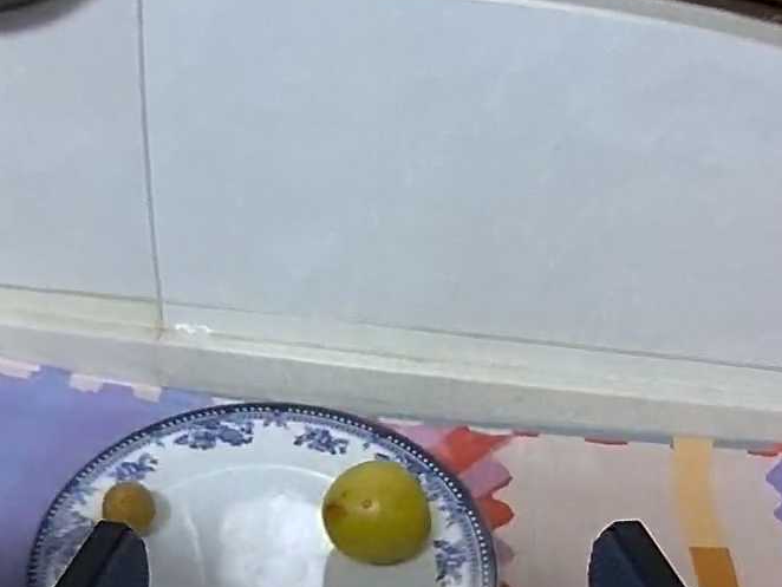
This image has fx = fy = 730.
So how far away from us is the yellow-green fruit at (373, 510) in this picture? About 31.3 cm.
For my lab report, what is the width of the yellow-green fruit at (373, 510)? Approximately 4.7 cm.
